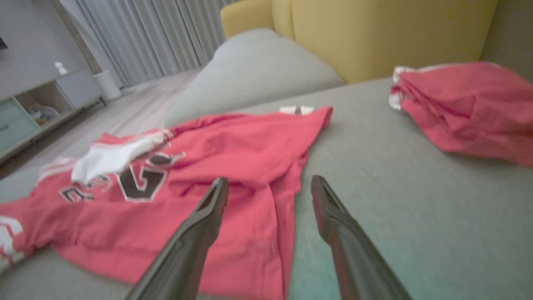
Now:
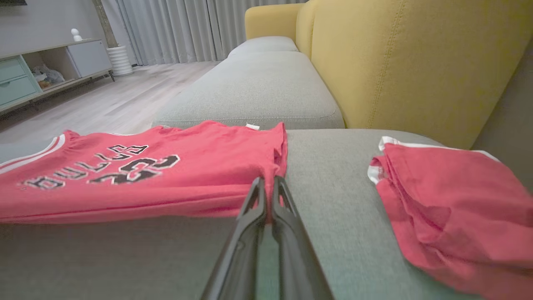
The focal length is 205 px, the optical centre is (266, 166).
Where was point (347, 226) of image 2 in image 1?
[385, 142]
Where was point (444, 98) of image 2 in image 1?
[437, 38]
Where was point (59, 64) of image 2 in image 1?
[51, 100]
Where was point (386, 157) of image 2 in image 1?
[404, 81]
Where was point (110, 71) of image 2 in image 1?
[100, 97]
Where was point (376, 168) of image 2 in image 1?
[396, 95]
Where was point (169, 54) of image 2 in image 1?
[153, 70]
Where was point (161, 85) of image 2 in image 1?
[153, 100]
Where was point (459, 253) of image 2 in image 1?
[491, 127]
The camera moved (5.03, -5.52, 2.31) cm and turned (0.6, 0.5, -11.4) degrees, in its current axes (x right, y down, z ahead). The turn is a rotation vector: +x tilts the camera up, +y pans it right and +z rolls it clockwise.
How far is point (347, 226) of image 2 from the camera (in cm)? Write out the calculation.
Same point in image 1: (385, 142)
Lens distortion: small
Without the rotation = (385, 142) rotated by (-0.6, -0.5, 11.4) degrees = (385, 168)
Shift in y = 168 − 226 = -58 px
Pixels from centre = 168 − 166 = 2 px
Depth = (focal length × move down − pixels from centre × move ahead) / shift = (205 × (-5.52) − 2 × 2.31) / (-58) = (-1131.6 − 4.62) / (-58) = -1136.22 / (-58) = 19.6 cm
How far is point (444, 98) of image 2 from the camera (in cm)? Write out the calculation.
Same point in image 1: (437, 38)
Lens distortion: too large to triangulate
Estimated depth ≈ 42.5 cm
